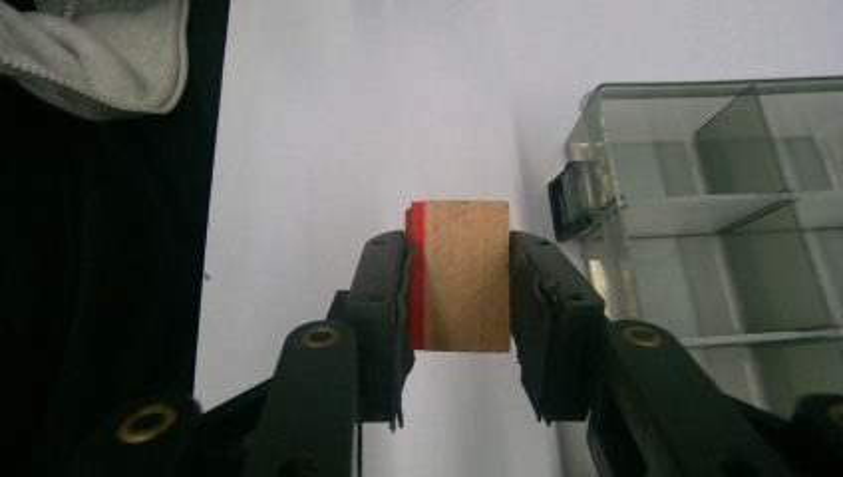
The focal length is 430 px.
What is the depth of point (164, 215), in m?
0.272
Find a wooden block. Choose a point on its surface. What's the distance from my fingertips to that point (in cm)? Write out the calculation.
Where the fingertips would meet: at (454, 263), depth ~ 11.2 cm
Wooden block: at (458, 231), depth ~ 8.6 cm
Ahead = object depth - fingertip depth = 8.6 - 11.2 = -2.6 cm
Right of the fingertips ~ -0.1 cm
Down from the fingertips ~ -0.8 cm
Total distance = sqrt(ahead**2 + right**2 + down**2) = sqrt((-2.6)**2 + (-0.1)**2 + (-0.8)**2) = 2.7 cm
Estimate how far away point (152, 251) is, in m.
0.256
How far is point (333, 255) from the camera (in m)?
0.186
